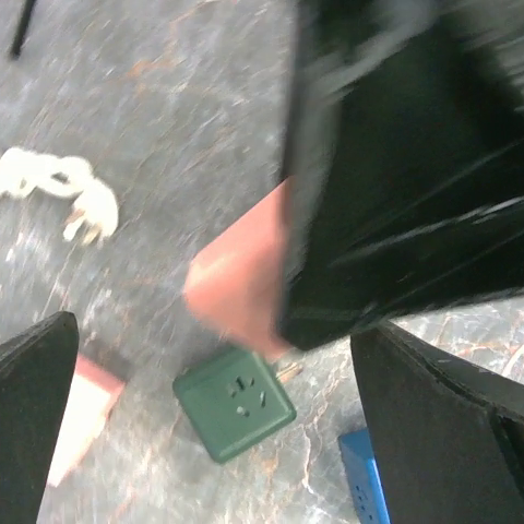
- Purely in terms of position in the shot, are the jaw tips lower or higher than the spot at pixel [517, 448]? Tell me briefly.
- In the shot, the jaw tips appear higher than the spot at pixel [517, 448].
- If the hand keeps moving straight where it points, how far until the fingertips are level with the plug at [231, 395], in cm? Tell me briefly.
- 3.5 cm from the fingertips.
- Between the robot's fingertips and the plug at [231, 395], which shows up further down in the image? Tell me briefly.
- In the image, the plug at [231, 395] appears further down.
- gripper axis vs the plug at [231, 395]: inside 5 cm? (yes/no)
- no
